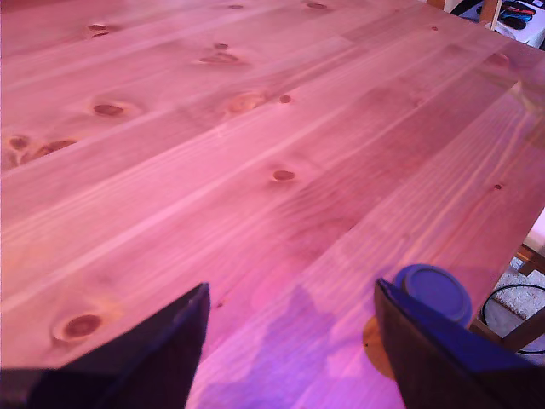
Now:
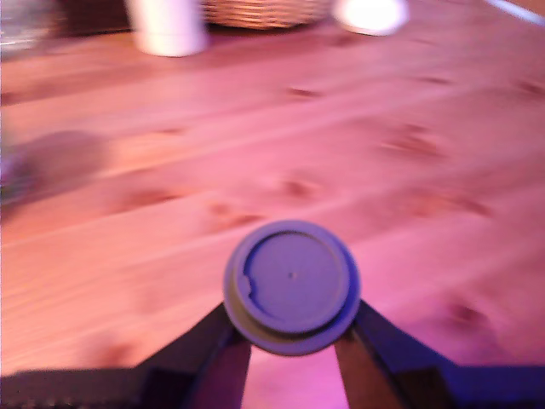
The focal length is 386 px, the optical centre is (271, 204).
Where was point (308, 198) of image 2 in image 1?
[121, 117]
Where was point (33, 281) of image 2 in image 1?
out of view
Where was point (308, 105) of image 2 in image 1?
[109, 37]
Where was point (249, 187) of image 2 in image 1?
[52, 117]
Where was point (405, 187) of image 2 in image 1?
[218, 93]
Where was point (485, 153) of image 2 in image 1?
[284, 57]
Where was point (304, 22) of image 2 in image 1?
out of view
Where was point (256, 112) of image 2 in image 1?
[50, 50]
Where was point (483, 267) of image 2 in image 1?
[293, 140]
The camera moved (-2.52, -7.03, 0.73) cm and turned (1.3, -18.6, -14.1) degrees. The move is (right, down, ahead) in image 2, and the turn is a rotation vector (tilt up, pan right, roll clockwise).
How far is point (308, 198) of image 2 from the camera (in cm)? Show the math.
In image 1: (121, 117)
Lens distortion: small
With the camera's turn undone = (121, 117) rotated by (-1.3, 18.6, 14.1) degrees = (275, 114)
Parallax in y = 114 - 198 = -84 px
Pixels from centre = 114 - 204 = -90 px
Depth = (focal length * move down - pixels from centre * move ahead) / parallax = (386 * (-7.03) - (-90) * 0.73) / (-84) = (-2713.58 - (-65.7)) / (-84) = -2647.88 / (-84) = 31.5 cm
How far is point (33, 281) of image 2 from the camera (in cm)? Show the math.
In image 1: out of view, so can't triangulate
Estimated depth ≈ 25.8 cm
